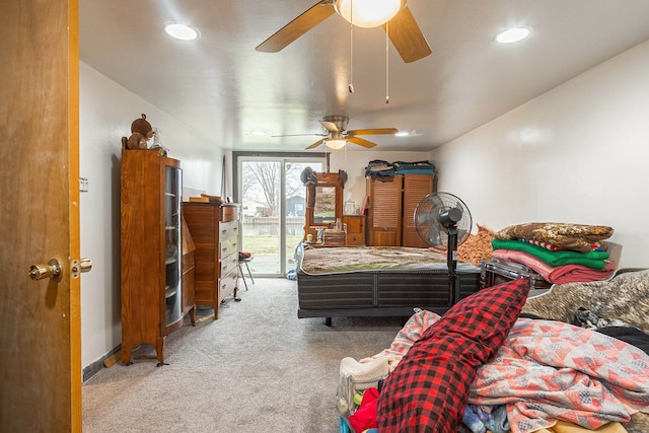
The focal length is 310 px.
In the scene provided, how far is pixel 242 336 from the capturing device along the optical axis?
2.96 metres

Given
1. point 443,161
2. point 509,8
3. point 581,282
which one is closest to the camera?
point 509,8

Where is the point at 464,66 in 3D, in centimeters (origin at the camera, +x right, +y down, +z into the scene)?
(98, -105, 217)

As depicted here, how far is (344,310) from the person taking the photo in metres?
2.95

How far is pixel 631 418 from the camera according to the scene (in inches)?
36.7

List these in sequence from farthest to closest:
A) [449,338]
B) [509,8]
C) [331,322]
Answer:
[331,322], [509,8], [449,338]

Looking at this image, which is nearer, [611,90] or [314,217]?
[611,90]

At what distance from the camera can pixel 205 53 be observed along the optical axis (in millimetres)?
1977

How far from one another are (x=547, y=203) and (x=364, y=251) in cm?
186

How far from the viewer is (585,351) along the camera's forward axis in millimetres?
1069

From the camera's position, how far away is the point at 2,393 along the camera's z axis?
100 cm

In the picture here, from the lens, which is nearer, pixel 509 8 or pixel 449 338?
pixel 449 338

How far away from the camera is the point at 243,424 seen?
1733 mm

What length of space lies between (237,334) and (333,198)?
2820 millimetres

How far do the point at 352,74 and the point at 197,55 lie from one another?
1073 millimetres

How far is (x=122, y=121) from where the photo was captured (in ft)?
8.51

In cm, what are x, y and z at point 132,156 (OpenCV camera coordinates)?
(-147, -46, 237)

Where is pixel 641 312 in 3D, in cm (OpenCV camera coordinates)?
(159, 48, 156)

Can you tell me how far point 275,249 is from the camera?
5539 mm

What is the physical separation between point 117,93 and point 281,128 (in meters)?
1.75

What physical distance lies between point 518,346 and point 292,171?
4.67m

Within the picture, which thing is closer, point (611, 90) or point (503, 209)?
point (611, 90)

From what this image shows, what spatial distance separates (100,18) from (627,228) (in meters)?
3.30
